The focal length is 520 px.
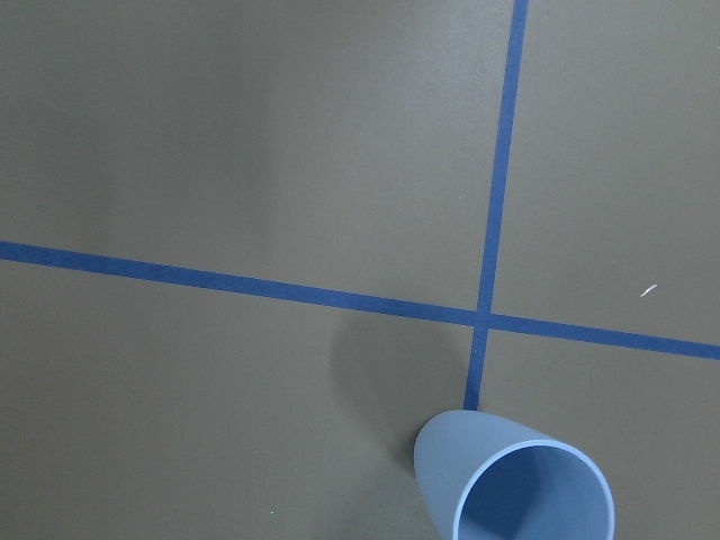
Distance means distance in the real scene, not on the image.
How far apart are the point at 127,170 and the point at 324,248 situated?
0.401ft

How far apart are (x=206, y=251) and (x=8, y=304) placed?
0.111 m

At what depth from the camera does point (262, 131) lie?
0.316 metres

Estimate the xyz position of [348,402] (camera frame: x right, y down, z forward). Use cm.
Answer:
(-0.8, 8.0, 32.6)

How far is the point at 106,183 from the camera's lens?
0.983 ft

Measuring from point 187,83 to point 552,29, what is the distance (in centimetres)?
24.2

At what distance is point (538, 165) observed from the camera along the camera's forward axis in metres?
0.351

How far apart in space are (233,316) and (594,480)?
0.210m

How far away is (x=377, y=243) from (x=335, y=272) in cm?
3.2

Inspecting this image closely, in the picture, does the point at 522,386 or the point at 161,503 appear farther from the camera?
the point at 522,386

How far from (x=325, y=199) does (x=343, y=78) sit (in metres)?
0.077

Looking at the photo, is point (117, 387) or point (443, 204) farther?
point (443, 204)

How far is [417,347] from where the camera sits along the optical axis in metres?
0.334

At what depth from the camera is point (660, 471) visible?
14.49 inches

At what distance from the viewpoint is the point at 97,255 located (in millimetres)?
298

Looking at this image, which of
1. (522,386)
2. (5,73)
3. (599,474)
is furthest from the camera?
(522,386)

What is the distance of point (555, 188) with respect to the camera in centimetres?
35.3

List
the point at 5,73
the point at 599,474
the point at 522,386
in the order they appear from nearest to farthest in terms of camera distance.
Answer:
1. the point at 599,474
2. the point at 5,73
3. the point at 522,386

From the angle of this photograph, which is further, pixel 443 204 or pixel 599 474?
pixel 443 204

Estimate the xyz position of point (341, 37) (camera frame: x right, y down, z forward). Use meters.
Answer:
(-0.012, -0.147, 0.326)

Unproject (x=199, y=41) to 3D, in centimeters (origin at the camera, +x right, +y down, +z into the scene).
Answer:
(-9.5, -13.7, 31.0)

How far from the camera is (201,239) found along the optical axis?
30.9 centimetres

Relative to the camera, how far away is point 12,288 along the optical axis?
0.290 m
